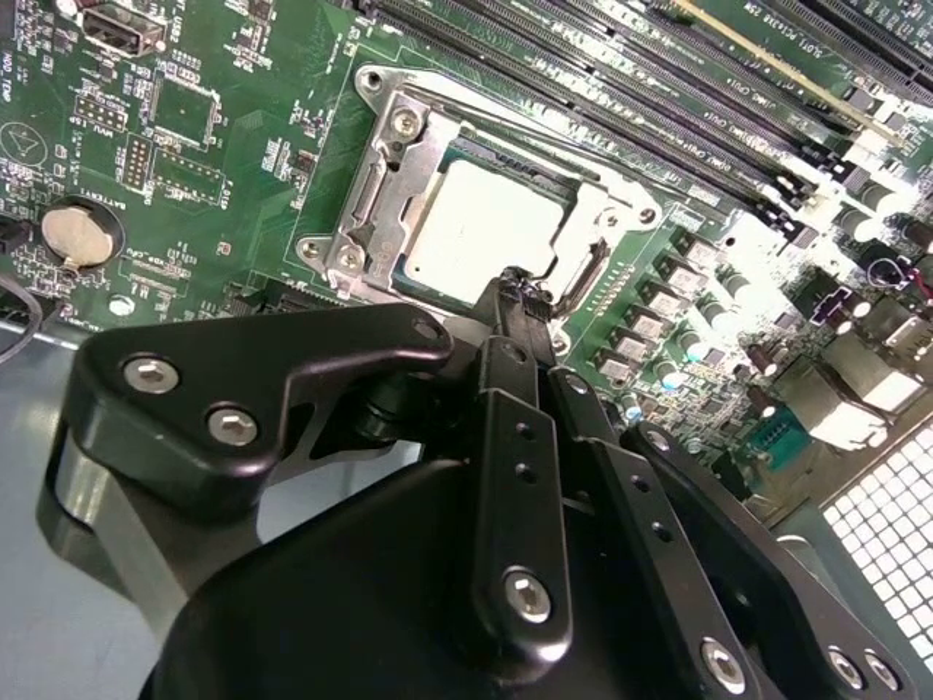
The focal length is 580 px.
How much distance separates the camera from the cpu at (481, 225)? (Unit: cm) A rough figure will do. 18 cm or so.
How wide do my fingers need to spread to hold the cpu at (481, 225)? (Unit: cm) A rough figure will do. About 4 cm.
